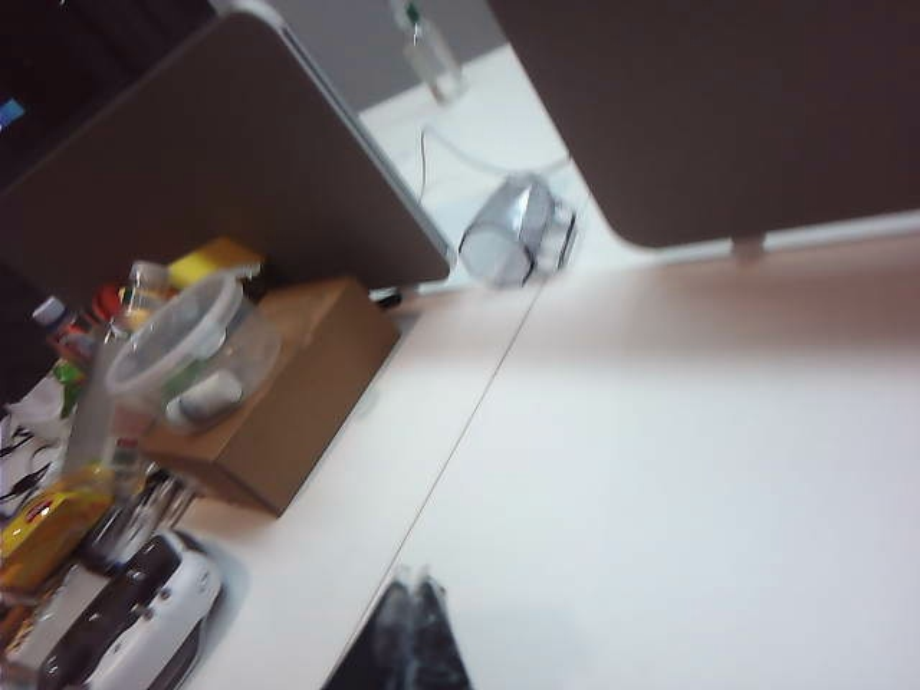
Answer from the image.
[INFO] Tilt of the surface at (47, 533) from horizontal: 67 deg
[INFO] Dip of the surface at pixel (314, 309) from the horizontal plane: 2 deg
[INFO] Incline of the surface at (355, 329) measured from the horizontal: 90 deg
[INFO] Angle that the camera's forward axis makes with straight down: 58 deg
